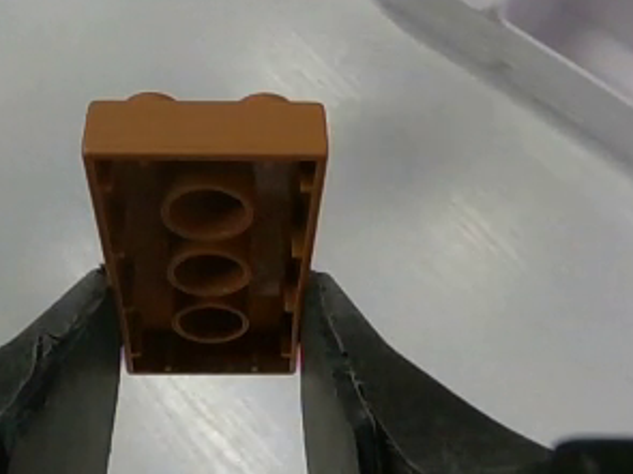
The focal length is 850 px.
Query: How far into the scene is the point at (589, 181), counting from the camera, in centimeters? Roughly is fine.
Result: approx. 41 cm
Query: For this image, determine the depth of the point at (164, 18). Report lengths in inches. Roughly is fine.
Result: approx. 19 in
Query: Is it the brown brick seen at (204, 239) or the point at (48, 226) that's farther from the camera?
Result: the point at (48, 226)
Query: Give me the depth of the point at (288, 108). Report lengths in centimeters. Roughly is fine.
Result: approx. 11 cm
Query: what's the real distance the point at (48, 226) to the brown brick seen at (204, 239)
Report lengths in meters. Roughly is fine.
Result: approx. 0.38 m
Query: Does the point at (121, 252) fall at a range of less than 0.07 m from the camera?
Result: no
